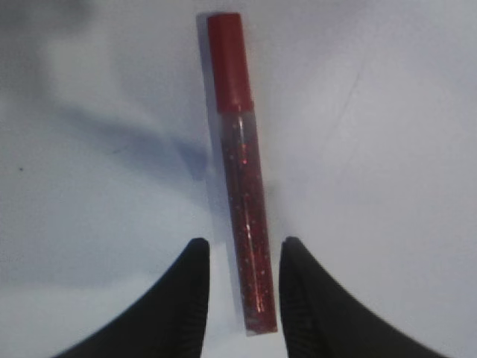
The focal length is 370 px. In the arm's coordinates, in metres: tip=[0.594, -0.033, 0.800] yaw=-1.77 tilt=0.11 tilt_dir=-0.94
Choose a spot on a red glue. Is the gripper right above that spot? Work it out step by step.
Red glue: at (241, 171)
Where the gripper would land: (240, 230)
Error right in the image ≈ 0.000 m
Error up in the image ≈ 0.024 m
Image right, in the arm's axes = (cos(yaw), sin(yaw)) = (cos(-1.77), sin(-1.77)) = (-0.198, -0.980)
Image up, in the arm's axes = (-sin(yaw), cos(yaw)) = (0.980, -0.198)
Move = error right × image right + error up × image up = 0.000 × (-0.198, -0.980) + 0.024 × (0.980, -0.198) = (0.024, -0.005) m
New position = tip + move = (0.594, -0.033) + (0.024, -0.005) = (0.618, -0.038) m
Distance to move = √(0.024² + (-0.005)²) = 0.025 m
Lined up (within 0.02 m)? 0.025 ≥ 0.02, so no
